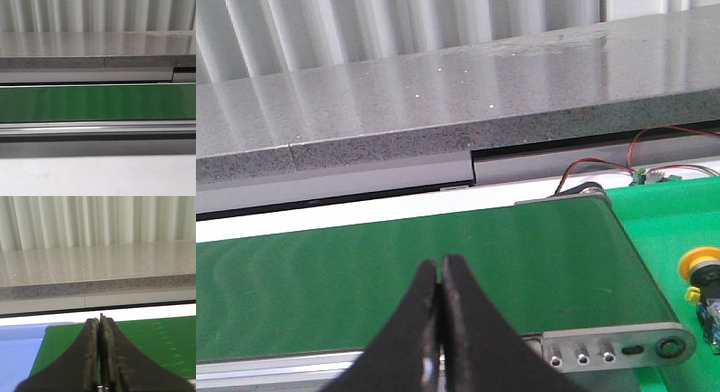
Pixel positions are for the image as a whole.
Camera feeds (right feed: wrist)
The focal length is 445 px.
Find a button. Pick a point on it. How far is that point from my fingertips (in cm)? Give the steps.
Where the fingertips would meet: at (448, 292), depth ~ 11.7 cm
Button: at (710, 281), depth ~ 33.2 cm
Forward = object depth - fingertip depth = 33.2 - 11.7 = 21.5 cm
Right of the fingertips ~ 19.9 cm
Down from the fingertips ~ 5.0 cm
Distance = sqrt(forward**2 + right**2 + down**2) = sqrt(21.5**2 + 19.9**2 + 5.0**2) = 29.7 cm
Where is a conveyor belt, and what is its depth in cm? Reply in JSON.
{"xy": [377, 280], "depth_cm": 32.7}
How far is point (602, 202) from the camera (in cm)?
37.4
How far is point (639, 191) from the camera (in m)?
0.453
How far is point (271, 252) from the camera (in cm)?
38.5
